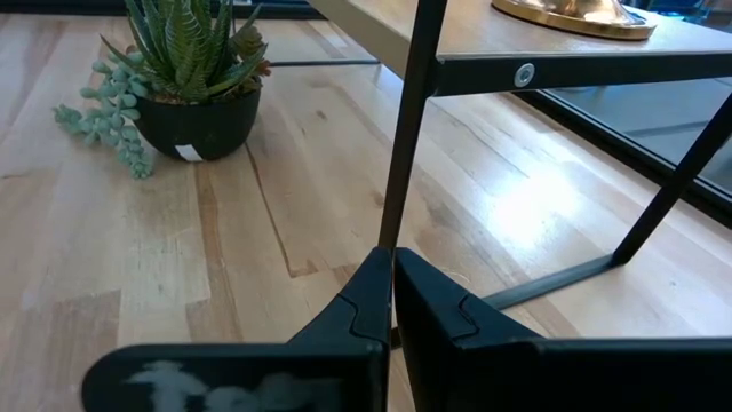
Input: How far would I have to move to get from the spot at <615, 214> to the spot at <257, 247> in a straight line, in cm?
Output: roughly 29.1 cm
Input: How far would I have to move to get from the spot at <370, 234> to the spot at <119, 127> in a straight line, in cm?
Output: roughly 18.5 cm
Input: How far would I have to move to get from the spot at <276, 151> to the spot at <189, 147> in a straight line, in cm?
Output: roughly 7.2 cm
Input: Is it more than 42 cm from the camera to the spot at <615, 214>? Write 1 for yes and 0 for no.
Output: 0
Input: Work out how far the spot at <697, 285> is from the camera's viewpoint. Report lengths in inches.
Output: roughly 10.0 in
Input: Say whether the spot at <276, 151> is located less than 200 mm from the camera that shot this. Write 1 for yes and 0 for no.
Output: 0
